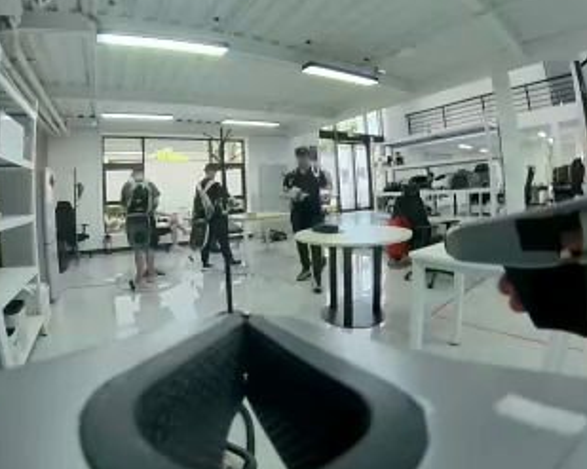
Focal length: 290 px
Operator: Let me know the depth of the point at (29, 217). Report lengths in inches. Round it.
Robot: 62 in.
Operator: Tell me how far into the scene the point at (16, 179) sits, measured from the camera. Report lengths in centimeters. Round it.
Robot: 209 cm.
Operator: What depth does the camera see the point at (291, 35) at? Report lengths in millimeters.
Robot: 2694 mm.
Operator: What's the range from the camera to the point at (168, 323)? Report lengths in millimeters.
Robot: 2362 mm.
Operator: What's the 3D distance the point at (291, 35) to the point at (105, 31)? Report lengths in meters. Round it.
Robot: 1.95 m.
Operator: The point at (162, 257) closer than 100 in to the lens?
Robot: No.
